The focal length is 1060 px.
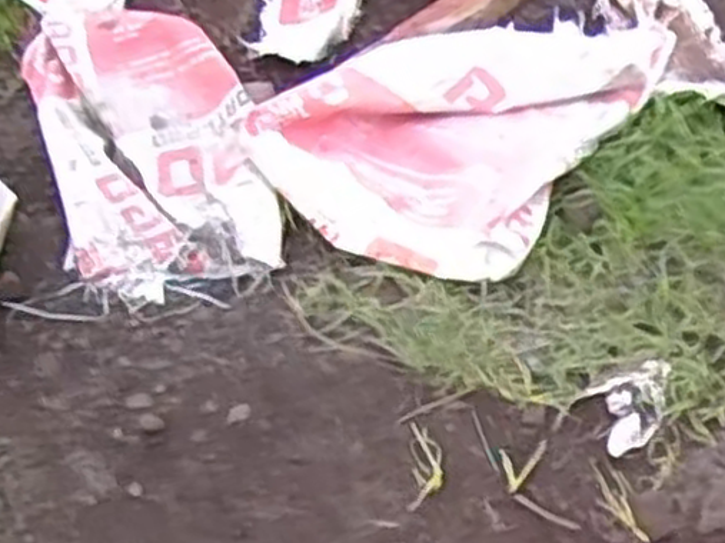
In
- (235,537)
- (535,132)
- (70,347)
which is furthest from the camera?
(535,132)

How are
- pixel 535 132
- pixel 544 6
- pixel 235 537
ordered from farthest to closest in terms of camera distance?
pixel 544 6 > pixel 535 132 > pixel 235 537

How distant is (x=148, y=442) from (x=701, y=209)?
67.6cm

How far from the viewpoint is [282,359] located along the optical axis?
44.43 inches

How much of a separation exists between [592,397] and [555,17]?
53.1 cm

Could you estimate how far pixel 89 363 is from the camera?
111.6 cm

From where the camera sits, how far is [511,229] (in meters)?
1.189

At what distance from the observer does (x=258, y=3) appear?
54.14 inches

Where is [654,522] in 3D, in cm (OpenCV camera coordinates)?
(28.5, 24.5, 102.3)

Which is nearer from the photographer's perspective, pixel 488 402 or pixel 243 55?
pixel 488 402

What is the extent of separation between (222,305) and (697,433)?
52.4cm

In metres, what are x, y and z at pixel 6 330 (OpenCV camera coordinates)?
(-0.380, 0.064, 1.128)

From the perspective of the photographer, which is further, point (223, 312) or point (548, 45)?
point (548, 45)

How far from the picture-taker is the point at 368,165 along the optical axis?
122.9 centimetres

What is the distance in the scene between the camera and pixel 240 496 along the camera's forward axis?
3.351 ft

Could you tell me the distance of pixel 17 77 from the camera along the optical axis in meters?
1.322

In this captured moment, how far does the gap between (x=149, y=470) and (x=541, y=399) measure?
0.408 m

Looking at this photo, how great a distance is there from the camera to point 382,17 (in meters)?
1.381

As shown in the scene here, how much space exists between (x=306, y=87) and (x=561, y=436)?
0.491m

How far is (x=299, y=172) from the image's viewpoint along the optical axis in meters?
1.212

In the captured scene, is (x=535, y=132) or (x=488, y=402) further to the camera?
(x=535, y=132)

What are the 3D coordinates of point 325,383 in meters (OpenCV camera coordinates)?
(-0.039, 0.118, 1.110)

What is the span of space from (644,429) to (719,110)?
0.440 meters
